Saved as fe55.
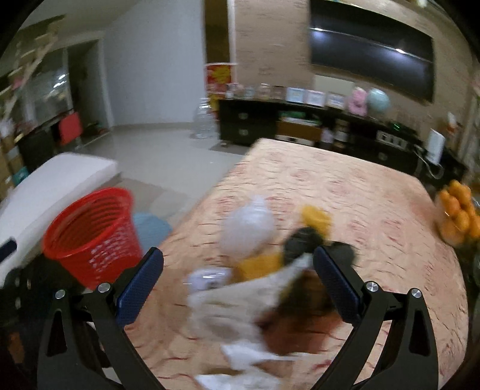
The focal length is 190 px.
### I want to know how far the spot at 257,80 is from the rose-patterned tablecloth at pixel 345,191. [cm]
~161.5 cm

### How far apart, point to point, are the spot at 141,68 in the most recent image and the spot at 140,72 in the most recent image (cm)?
~7.3 cm

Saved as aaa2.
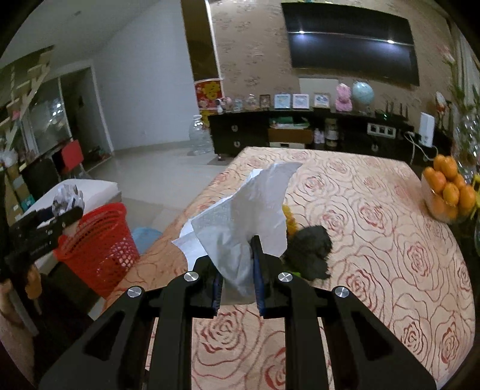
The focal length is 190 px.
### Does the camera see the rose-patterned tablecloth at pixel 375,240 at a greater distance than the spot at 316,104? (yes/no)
no

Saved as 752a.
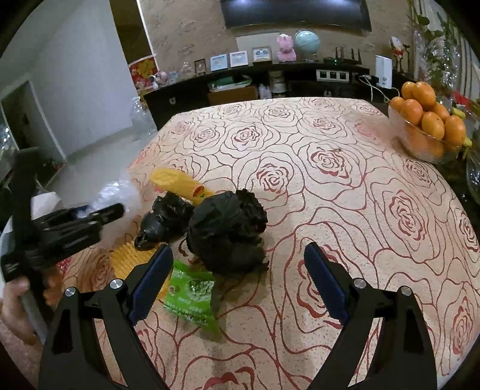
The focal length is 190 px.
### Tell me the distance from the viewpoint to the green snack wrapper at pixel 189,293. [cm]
~13.9 cm

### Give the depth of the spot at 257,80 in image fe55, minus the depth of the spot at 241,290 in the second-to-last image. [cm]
144.4 cm

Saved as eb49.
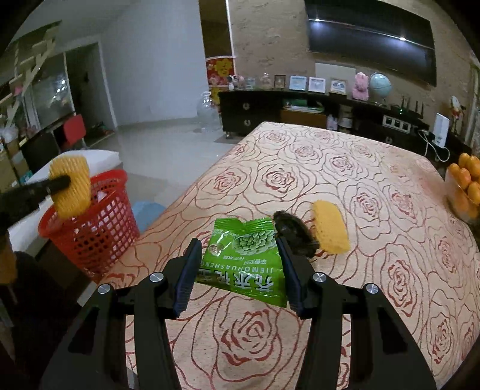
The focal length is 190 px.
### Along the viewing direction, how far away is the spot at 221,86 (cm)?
~171.9 cm

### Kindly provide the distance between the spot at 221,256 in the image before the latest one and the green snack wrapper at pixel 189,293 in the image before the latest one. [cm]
~4.5 cm

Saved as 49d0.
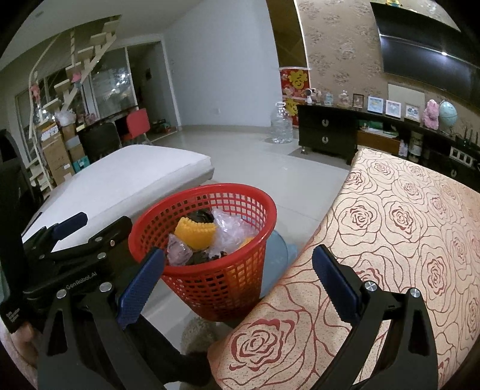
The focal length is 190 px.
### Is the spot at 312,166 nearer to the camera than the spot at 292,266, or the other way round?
the spot at 292,266

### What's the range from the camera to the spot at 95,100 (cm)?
~212.9 cm

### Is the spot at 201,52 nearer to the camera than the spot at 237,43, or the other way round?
the spot at 237,43

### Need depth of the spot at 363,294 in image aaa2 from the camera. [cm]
~18.5 cm

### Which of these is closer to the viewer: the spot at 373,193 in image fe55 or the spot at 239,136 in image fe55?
the spot at 373,193 in image fe55

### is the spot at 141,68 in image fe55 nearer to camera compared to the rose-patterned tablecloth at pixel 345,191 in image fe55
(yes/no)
no

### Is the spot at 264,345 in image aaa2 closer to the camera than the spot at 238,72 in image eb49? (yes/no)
yes

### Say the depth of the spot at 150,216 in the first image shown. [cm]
~50.9 cm

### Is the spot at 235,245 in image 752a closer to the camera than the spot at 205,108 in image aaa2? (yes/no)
yes

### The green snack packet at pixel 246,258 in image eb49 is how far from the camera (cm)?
~10.4 cm

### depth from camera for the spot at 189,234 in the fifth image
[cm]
~25.8 cm

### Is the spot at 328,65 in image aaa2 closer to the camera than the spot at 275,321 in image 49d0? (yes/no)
no

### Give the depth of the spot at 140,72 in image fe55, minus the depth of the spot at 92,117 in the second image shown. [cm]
-81.1 cm

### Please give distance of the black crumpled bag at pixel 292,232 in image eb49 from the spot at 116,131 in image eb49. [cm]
~394.1 cm

